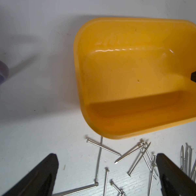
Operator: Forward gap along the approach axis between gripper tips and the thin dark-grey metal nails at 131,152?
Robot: Around 8.2 centimetres
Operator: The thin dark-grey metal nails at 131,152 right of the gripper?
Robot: Yes
